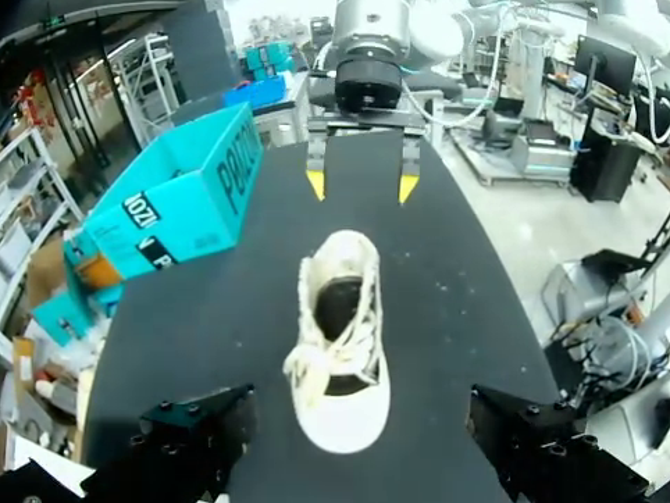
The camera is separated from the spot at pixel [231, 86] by 1487 millimetres.
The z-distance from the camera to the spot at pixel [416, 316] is 338 millimetres.
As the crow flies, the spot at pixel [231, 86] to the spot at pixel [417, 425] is 1851 millimetres.
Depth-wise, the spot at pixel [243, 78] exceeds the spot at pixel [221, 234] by 1129 millimetres.
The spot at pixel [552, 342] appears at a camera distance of 826 millimetres.
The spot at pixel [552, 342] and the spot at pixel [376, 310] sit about 977 millimetres from each other.
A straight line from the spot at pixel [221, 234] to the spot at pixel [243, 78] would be 1628 millimetres long.
